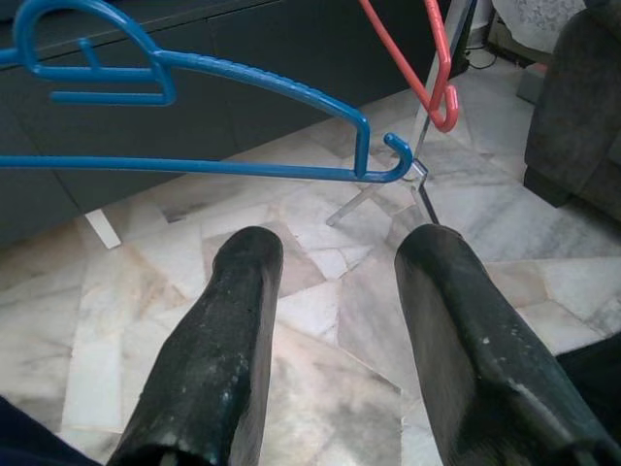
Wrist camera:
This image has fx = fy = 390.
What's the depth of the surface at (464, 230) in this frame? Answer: 100.9 cm.
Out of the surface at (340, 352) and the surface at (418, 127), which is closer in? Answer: The surface at (418, 127).
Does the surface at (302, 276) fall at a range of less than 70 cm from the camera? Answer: No.
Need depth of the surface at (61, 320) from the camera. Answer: 88.4 cm.
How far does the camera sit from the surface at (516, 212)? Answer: 103.9 cm.
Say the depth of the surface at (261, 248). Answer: 8.9 cm.
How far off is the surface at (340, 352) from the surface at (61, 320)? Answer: 63.5 cm.
